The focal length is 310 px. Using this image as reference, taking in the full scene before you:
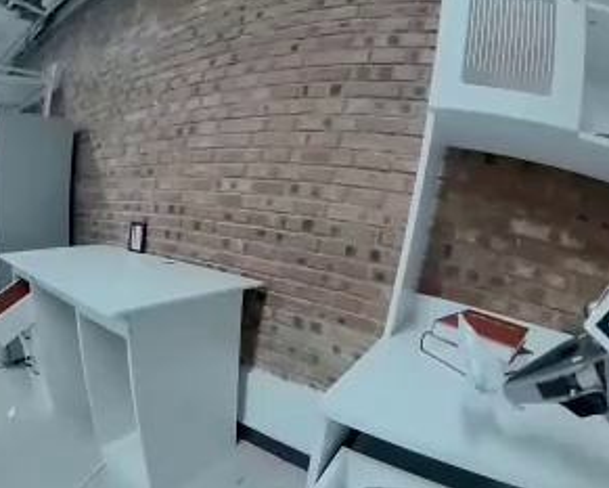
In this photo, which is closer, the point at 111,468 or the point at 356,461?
the point at 356,461

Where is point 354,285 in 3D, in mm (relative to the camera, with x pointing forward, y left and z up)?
(1047, -168, -137)

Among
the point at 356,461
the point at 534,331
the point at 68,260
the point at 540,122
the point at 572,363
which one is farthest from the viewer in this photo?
the point at 68,260

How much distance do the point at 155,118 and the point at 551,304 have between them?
1.775 metres

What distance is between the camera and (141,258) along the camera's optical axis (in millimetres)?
1405

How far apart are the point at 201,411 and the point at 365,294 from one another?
27.80 inches

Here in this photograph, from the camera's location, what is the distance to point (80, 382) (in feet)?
4.185

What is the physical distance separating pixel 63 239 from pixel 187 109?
4.042 feet

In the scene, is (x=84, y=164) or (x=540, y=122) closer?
(x=540, y=122)

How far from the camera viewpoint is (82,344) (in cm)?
87.9

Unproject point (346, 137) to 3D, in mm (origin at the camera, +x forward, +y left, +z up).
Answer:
(1056, -134, 354)

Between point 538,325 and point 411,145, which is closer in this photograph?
point 538,325

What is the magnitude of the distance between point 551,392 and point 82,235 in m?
2.370

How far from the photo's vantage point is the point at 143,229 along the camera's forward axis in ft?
5.066

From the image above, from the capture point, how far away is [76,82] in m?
1.920

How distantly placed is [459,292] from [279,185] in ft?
2.343

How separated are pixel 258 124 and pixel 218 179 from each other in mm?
270

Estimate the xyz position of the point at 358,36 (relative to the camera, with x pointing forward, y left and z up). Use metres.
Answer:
(1.030, -0.174, 0.708)

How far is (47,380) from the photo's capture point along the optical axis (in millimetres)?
1140

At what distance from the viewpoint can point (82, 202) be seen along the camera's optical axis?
1.875 m

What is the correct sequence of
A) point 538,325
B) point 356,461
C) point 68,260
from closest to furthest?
point 356,461 → point 538,325 → point 68,260

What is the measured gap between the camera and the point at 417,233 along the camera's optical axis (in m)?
0.721

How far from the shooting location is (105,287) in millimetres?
870
